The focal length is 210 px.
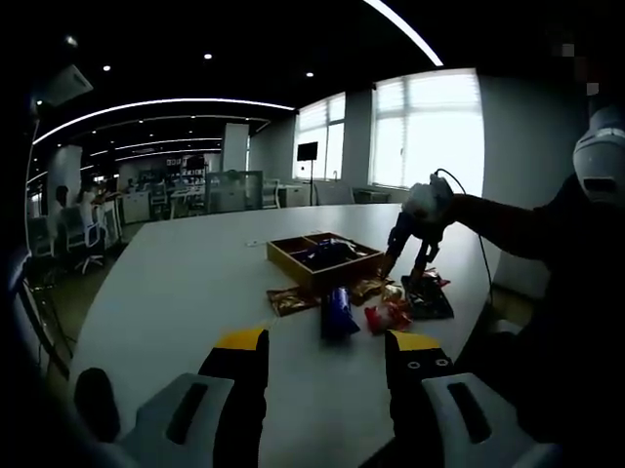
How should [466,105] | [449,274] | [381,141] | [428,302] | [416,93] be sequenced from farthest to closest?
[381,141]
[416,93]
[466,105]
[449,274]
[428,302]

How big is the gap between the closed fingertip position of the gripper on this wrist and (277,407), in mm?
127

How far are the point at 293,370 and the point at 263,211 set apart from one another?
104.0cm

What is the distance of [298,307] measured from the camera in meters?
0.32

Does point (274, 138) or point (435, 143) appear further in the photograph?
point (274, 138)

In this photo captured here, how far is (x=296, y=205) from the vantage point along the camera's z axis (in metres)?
3.56

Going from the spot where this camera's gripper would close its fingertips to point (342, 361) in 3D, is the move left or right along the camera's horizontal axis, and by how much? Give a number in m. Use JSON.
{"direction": "right", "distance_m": 0.025}

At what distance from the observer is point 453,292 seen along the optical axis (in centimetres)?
36.6

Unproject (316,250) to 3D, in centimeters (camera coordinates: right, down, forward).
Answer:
(-1.5, 2.7, 42.2)

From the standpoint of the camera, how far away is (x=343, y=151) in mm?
3360

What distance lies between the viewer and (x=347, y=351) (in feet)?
0.76

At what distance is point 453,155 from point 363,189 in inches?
57.51

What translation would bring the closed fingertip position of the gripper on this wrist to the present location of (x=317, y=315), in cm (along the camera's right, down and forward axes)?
(-0.7, 7.3, 18.1)

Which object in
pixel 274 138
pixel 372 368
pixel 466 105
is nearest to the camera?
pixel 372 368

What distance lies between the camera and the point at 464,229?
1.01m

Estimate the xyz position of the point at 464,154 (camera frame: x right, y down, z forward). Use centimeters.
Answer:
(167.2, -98.4, 187.8)

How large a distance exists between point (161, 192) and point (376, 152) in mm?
4889

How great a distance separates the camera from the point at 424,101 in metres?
2.10

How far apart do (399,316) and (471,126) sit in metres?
2.60

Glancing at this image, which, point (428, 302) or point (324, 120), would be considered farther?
point (324, 120)

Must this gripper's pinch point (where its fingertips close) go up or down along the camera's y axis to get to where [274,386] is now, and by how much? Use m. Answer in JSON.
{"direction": "down", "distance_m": 0.110}

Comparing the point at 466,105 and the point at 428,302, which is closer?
the point at 428,302

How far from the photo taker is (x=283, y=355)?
220 mm

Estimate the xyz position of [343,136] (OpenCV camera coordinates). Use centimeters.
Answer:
(33.9, -178.1, 329.6)

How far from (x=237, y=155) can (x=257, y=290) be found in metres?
5.49

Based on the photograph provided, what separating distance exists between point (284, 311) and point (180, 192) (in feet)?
11.61

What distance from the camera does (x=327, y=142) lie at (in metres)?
3.67
